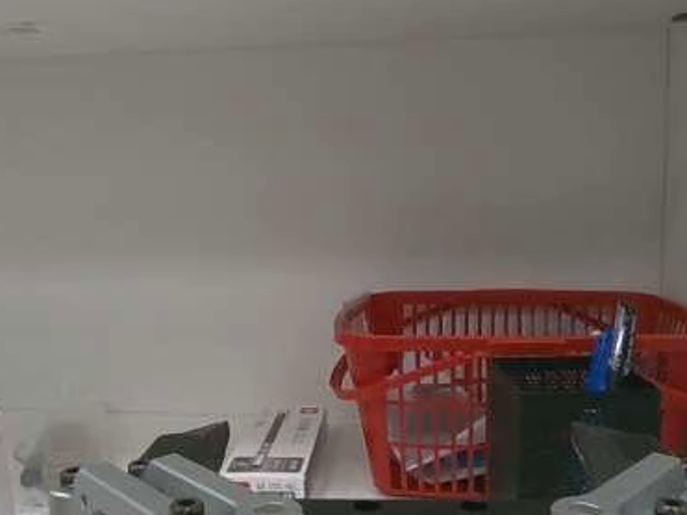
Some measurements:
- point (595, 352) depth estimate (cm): 40
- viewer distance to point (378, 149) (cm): 62
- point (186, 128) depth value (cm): 64
